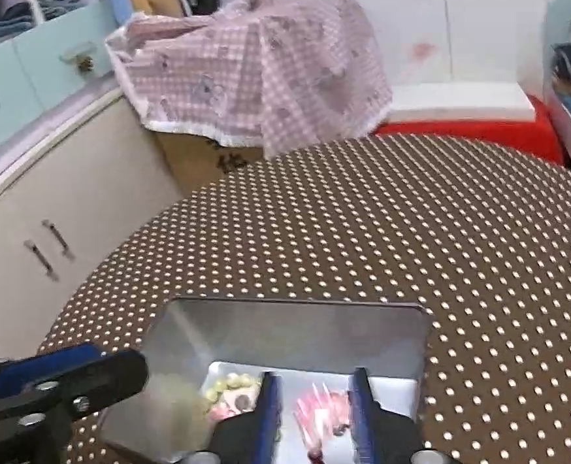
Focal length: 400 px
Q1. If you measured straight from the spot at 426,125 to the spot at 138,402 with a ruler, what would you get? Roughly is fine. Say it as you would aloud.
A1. One hundred thirty-two centimetres.

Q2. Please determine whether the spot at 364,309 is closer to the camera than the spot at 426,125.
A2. Yep.

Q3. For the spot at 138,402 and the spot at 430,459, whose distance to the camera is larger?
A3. The spot at 138,402.

